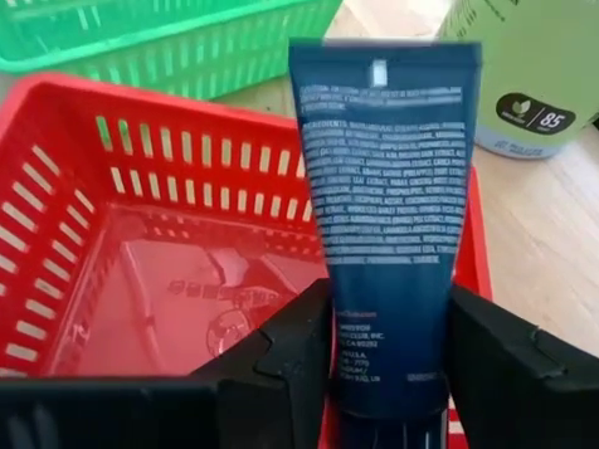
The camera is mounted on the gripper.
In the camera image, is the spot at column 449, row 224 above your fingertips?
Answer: Yes.
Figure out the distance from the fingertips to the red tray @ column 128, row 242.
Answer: 10.5 centimeters.
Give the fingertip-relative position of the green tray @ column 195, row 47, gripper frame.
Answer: Left 6.7 centimeters, up 6.5 centimeters, forward 7.6 centimeters.
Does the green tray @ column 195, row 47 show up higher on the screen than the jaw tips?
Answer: Yes.
